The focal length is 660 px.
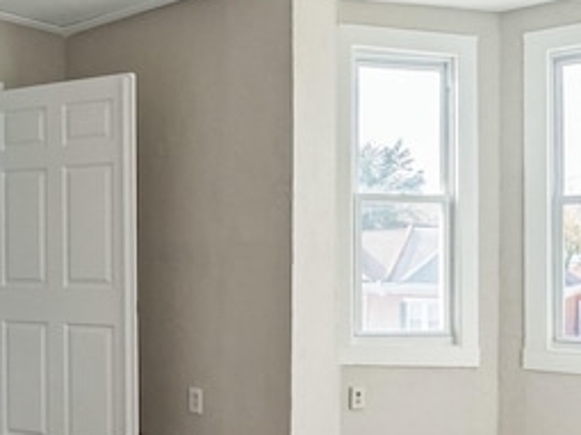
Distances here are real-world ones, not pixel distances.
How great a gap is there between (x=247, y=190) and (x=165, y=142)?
599 mm

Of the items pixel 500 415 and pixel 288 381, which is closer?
pixel 288 381

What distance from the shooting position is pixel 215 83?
339cm

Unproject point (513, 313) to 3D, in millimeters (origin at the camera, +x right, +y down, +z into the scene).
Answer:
(1199, 526, 3678)

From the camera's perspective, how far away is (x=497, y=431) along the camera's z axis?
3.70m

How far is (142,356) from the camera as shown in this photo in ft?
11.7

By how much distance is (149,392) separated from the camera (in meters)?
3.53

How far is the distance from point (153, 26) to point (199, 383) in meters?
1.96

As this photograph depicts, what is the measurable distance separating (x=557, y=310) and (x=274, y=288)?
158cm

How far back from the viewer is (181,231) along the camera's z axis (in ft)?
11.4

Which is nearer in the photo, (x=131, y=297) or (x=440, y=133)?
(x=131, y=297)

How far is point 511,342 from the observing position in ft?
12.1

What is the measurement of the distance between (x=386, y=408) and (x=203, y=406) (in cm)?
100

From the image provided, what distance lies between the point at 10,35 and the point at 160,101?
103 cm

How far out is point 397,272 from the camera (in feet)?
12.2

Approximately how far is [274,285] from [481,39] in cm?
182

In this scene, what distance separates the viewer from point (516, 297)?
145 inches

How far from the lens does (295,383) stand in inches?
124

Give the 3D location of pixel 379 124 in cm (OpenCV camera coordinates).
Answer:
(48, -52, 374)

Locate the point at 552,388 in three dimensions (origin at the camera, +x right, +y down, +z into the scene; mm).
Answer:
(1373, 912, 3587)
